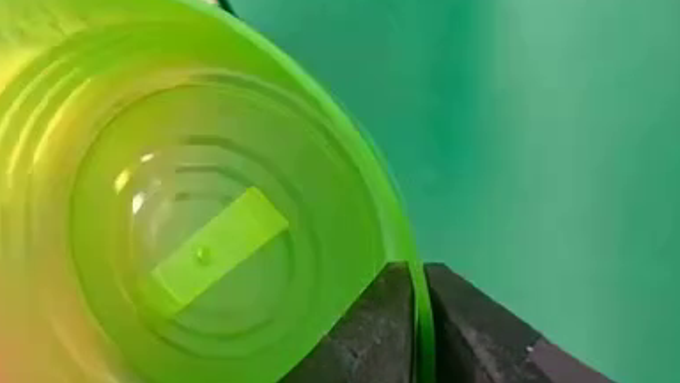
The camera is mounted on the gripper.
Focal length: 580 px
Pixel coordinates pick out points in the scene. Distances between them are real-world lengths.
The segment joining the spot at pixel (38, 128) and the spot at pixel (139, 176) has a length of 27 millimetres.
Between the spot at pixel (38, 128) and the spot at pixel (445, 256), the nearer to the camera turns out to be the spot at pixel (38, 128).
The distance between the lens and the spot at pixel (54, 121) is 148 millimetres.
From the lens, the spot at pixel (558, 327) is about 322 millimetres away.
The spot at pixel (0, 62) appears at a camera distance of 135 millimetres.
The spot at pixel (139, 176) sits 155 millimetres from the camera.
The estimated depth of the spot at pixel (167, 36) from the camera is 133 millimetres.
